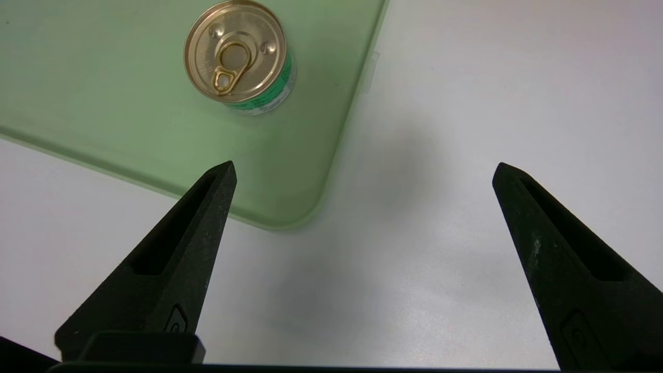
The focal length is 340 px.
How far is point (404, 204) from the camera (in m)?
0.23
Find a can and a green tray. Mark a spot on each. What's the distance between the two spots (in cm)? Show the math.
Can: at (238, 57), depth ≈ 20.6 cm
Green tray: at (102, 104), depth ≈ 25.3 cm
Gap in the image plane ≈ 11.8 cm
Depth gap = 25.3 - 20.6 = 4.7 cm
Distance = √(gap in the image plane² + depth gap²) = √(11.8² + 4.7²) = 12.7 cm
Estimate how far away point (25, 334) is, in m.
0.25
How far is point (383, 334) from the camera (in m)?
0.22
